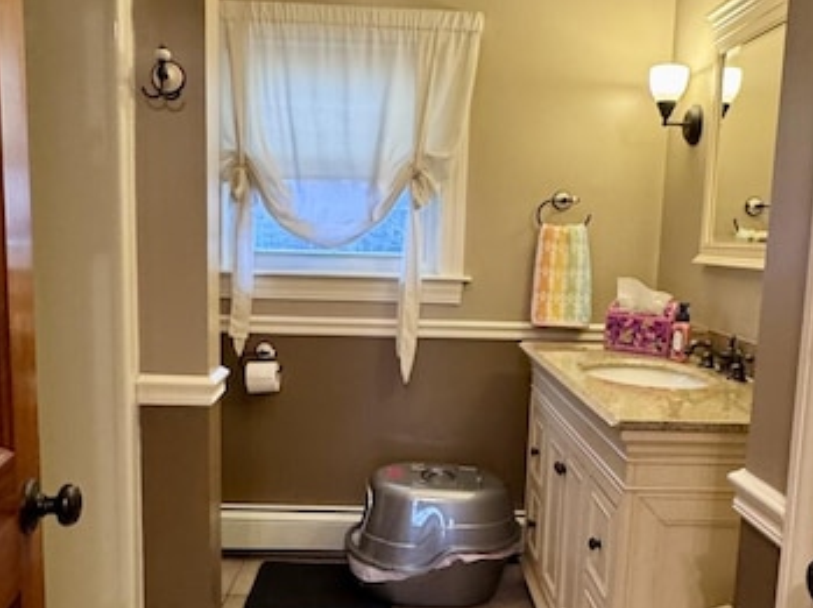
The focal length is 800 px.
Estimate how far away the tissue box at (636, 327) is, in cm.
283.8
